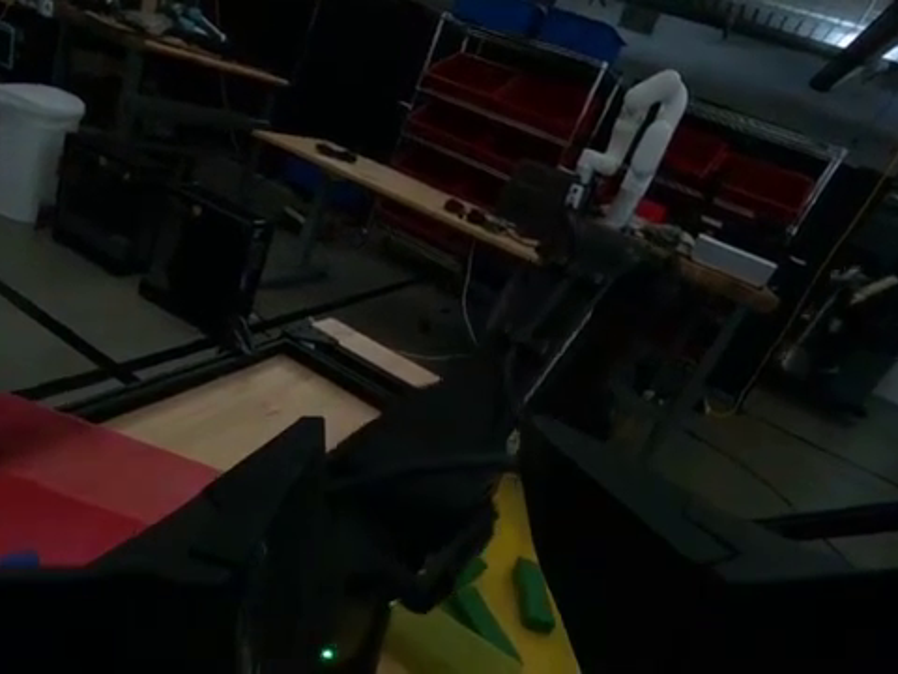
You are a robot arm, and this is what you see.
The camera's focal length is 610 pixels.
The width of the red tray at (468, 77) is 1.0 feet.
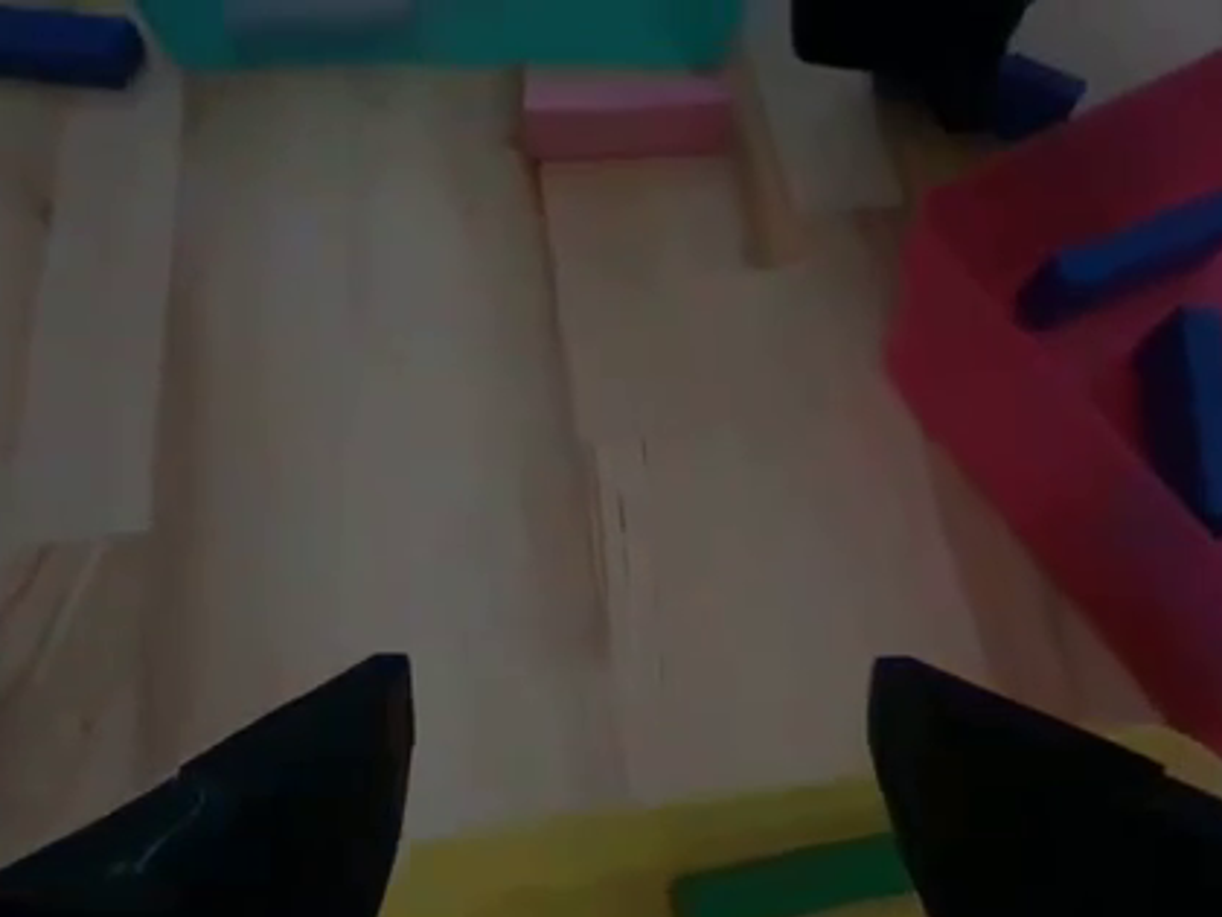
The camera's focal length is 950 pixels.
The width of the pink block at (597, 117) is 0.1 feet.
